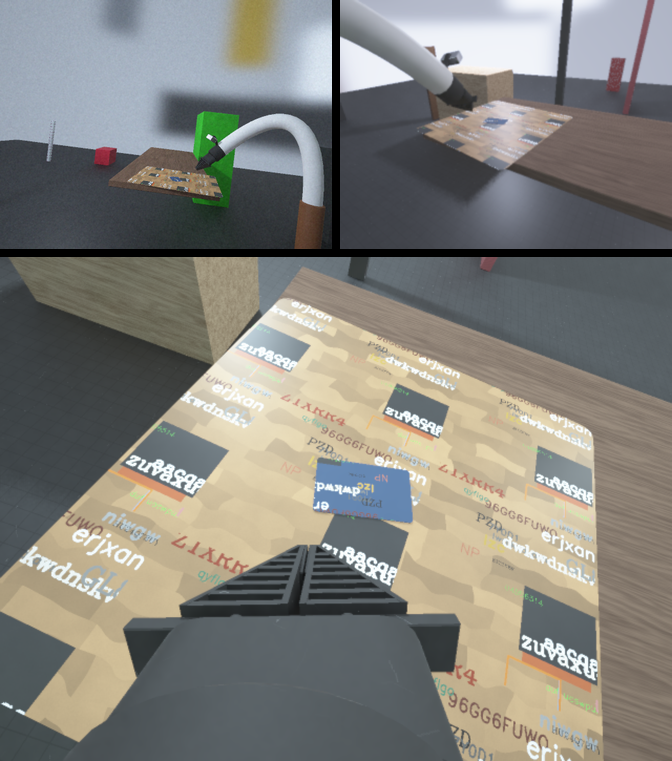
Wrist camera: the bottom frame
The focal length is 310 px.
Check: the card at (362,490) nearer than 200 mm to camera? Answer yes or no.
No.

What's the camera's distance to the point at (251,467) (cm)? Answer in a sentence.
The camera sees the point at (251,467) at a depth of 26 cm.

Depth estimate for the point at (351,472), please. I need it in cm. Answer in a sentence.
The point at (351,472) appears at a camera distance of 27 cm.

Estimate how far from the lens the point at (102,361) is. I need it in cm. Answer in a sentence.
The point at (102,361) appears at a camera distance of 106 cm.

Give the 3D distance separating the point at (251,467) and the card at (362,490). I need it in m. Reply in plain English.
Straight-line distance, the point at (251,467) to the card at (362,490): 0.10 m.

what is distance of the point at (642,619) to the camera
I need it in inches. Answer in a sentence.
The camera sees the point at (642,619) at a depth of 10 in.

